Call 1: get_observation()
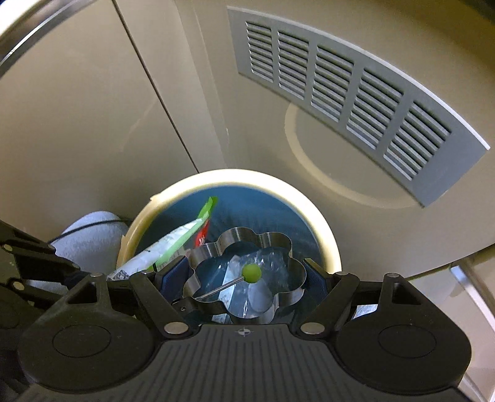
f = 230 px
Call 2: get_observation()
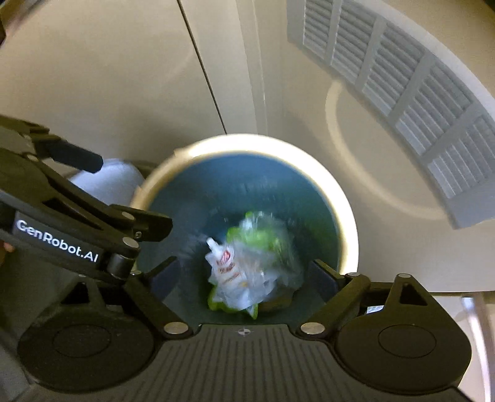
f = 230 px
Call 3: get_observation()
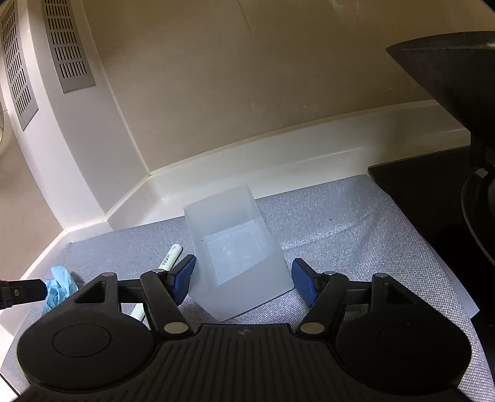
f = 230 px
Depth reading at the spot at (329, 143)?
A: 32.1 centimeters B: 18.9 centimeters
A
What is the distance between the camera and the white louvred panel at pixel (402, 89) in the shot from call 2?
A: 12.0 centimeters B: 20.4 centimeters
A
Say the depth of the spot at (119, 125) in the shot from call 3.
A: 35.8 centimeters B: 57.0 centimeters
A
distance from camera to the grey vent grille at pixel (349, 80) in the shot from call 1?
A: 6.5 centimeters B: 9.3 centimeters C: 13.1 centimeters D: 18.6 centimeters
C
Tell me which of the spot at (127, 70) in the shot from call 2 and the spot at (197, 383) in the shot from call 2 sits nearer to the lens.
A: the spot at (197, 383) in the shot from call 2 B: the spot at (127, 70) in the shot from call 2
A
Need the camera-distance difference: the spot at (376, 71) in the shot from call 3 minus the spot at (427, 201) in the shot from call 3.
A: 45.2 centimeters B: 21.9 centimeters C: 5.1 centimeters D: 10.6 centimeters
D
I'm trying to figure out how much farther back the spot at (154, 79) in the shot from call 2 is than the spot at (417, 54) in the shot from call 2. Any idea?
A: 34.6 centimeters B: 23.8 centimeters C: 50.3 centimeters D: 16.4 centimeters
D
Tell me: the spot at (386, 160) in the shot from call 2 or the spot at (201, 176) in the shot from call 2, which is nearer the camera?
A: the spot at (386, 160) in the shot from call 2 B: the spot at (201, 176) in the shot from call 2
A
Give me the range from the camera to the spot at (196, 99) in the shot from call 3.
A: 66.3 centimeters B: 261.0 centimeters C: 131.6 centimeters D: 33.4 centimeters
D
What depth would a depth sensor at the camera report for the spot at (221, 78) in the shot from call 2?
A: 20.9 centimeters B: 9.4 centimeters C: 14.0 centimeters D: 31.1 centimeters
D
